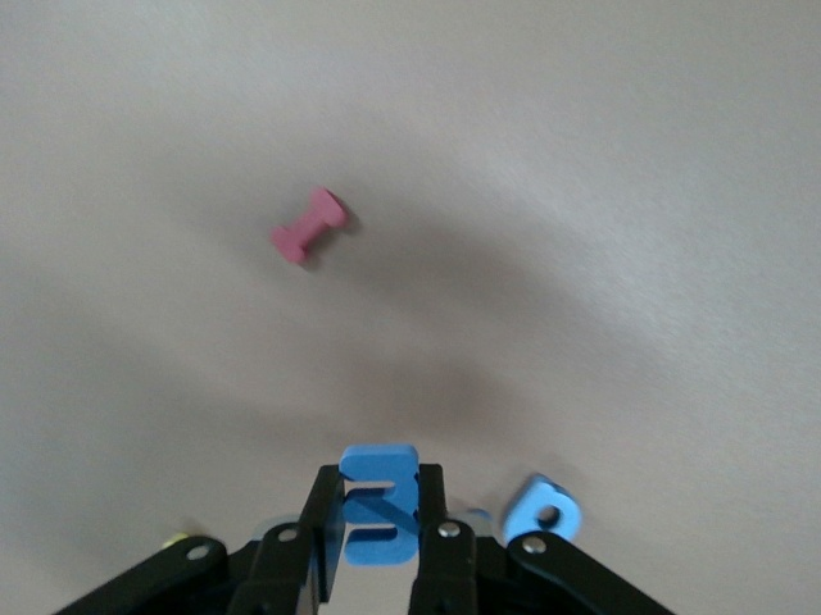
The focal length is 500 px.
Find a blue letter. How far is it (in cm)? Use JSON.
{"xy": [381, 519], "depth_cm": 14.1}
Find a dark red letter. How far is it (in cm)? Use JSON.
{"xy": [309, 227], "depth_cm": 19.9}
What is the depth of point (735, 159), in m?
0.173
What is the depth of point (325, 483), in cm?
14.5
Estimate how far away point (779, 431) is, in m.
0.181
